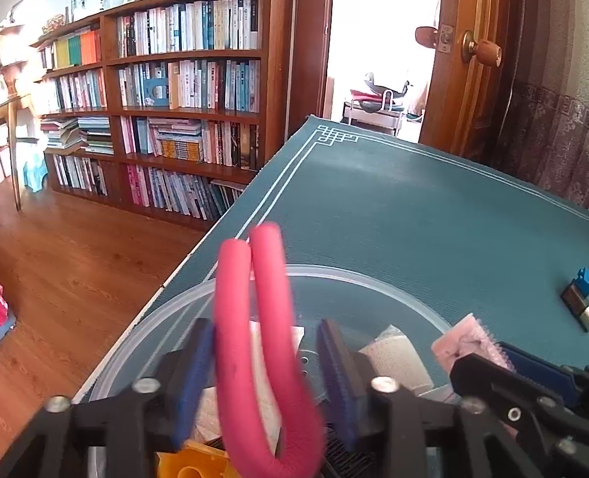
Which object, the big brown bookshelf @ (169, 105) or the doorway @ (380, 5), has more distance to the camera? doorway
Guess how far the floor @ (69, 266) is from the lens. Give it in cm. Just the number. 111.6
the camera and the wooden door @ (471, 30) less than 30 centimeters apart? No
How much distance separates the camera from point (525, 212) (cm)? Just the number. 37.7
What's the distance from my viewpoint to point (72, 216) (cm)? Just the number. 141.8
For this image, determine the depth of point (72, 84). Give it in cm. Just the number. 120.2
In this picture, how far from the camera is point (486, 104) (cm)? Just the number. 67.6
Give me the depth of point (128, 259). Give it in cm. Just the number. 120.6
